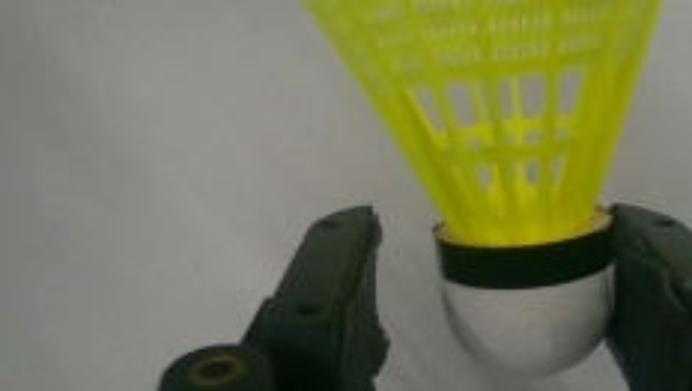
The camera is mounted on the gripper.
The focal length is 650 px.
Operator: What's farther from the viewpoint: the surface at x=642, y=195 or the surface at x=365, y=150?
Robot: surface at x=365, y=150
Operator: Work out how far the surface at x=365, y=150 is from the surface at x=448, y=240. Answer in cm.
Robot: 8.2
Operator: Measure the surface at x=642, y=195 to the surface at x=237, y=326, straight line. Answer in cm.
Robot: 10.1
